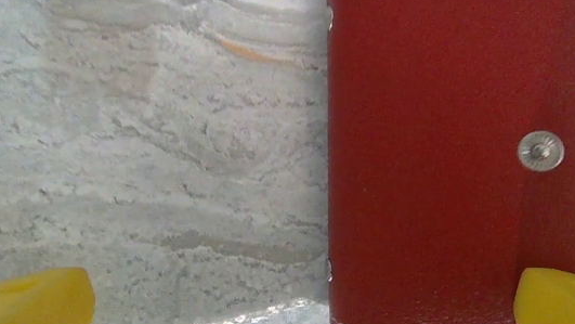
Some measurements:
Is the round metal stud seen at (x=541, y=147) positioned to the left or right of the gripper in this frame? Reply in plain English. The round metal stud seen at (x=541, y=147)? right.
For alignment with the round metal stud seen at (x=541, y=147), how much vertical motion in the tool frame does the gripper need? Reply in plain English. Looks like 0.028m up.
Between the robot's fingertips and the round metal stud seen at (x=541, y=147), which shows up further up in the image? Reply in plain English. The round metal stud seen at (x=541, y=147) is further up in the image.
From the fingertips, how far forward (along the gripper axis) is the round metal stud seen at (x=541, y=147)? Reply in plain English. About 0.015m, forward only.
